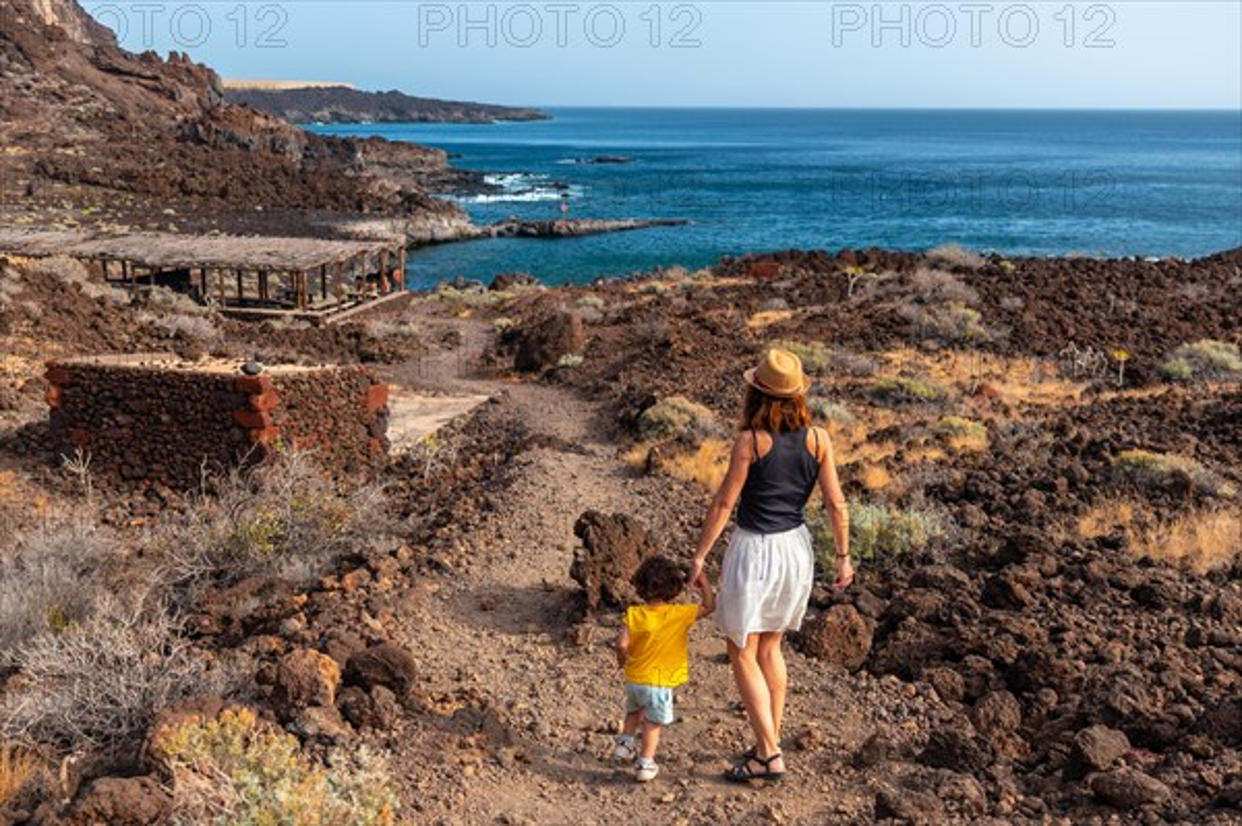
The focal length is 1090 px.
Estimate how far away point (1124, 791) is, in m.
4.465
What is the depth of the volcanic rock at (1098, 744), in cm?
486.7
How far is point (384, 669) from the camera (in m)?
5.617
